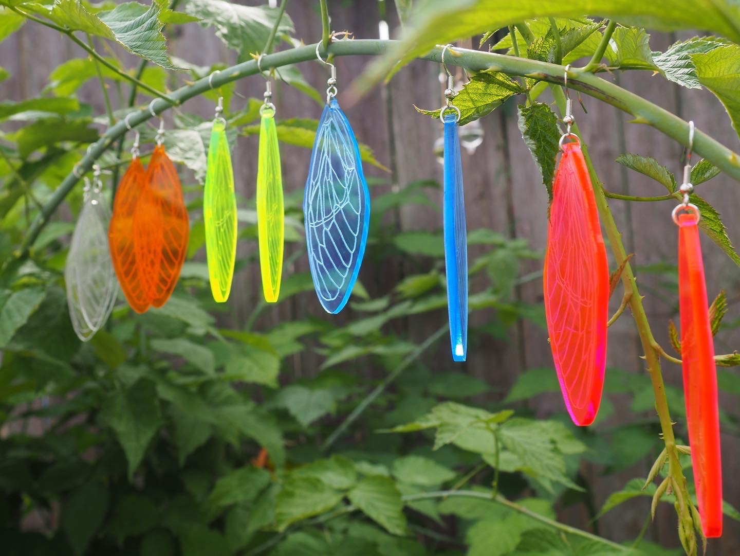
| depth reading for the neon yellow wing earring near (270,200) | 25 centimeters |
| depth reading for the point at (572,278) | 21 centimeters |
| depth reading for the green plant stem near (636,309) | 21 centimeters |
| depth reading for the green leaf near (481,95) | 22 centimeters |
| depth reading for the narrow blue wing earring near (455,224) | 23 centimeters |
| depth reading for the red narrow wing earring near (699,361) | 19 centimeters |
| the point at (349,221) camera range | 25 centimeters |
